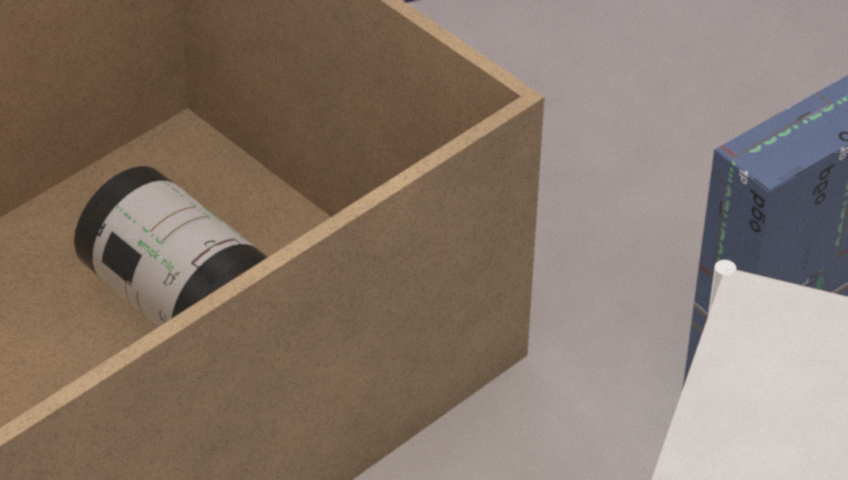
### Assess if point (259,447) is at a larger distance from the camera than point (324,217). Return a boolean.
False

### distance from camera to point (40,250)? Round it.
128 centimetres.

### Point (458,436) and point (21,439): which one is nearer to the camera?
Point (21,439).

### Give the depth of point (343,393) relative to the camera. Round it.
113 centimetres.

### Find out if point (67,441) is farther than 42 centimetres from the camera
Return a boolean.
True

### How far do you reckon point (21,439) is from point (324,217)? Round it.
35 centimetres.

